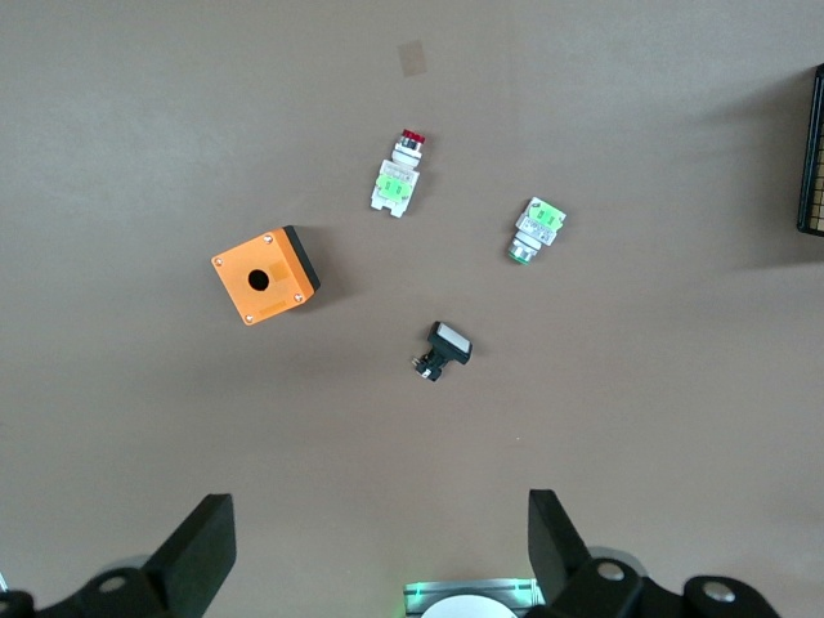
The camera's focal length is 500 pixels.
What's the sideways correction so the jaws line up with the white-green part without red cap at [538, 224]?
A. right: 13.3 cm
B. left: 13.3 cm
A. right: 13.3 cm
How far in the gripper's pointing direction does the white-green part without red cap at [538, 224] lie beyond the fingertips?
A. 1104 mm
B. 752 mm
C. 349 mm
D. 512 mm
C. 349 mm
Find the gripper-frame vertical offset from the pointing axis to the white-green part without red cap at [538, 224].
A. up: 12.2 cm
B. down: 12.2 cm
A. up: 12.2 cm
